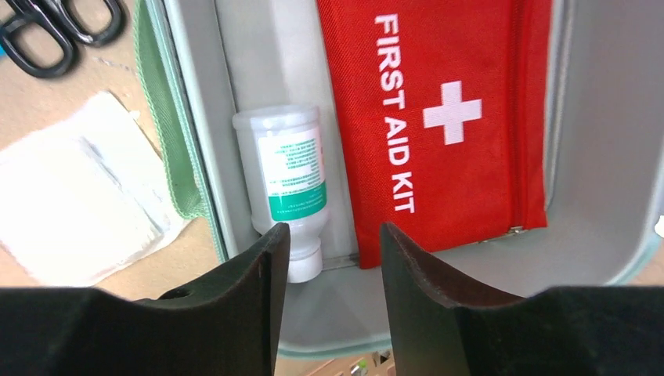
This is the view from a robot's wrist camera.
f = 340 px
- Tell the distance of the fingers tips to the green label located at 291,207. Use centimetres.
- 3.6 cm
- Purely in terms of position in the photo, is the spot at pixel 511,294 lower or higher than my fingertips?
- lower
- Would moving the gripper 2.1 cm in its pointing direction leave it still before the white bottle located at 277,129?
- yes
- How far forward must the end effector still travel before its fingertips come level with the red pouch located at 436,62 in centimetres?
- 9.5 cm
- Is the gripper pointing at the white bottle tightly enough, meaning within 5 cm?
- yes
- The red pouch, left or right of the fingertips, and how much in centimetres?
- right: 5.7 cm
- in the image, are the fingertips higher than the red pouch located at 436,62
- no
